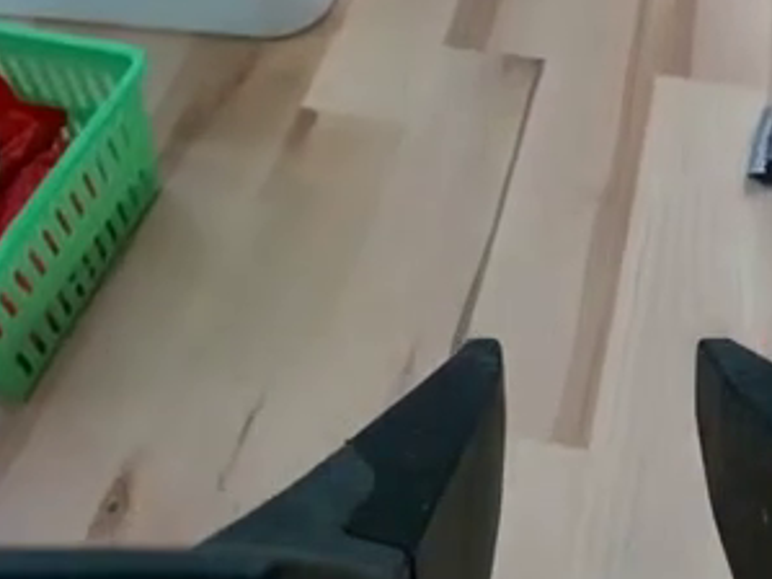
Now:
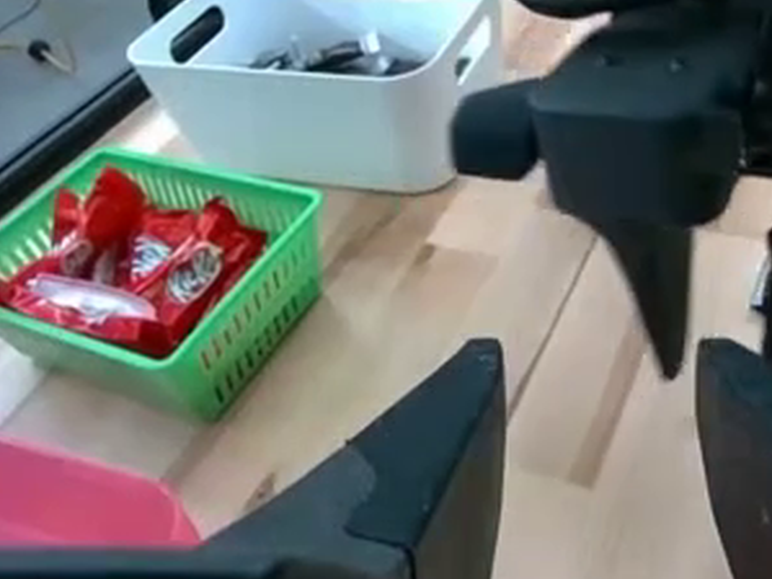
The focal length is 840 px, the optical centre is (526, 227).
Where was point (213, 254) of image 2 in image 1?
out of view
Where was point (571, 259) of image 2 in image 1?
[508, 120]
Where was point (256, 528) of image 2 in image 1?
on the gripper
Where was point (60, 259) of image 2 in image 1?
out of view
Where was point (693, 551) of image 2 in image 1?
hidden
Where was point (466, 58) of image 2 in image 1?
out of view
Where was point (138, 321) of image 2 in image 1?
out of view
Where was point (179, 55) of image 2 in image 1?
out of view
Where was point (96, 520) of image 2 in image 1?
out of view
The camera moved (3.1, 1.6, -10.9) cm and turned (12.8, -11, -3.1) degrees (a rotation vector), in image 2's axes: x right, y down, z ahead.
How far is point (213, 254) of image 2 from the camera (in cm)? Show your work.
Same point in image 1: out of view, so can't triangulate
Depth by eye ~ 39.5 cm
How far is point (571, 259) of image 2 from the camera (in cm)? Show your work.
Same point in image 1: (508, 120)
Lens distortion: small
Corrected for the turn = (508, 120) rotated by (-12.8, 11, 3.1) degrees = (672, 312)
Disparity in x = 672 - 571 = 101 px
Pixels from centre = 672 - 526 = 146 px
Depth = (focal length * move right - pixels from centre * move ahead) / disparity = (840 * 3.1 - 146 * (-10.9)) / 101 = (2604 - (-1591.4)) / 101 = 4195.4 / 101 = 41.5 cm
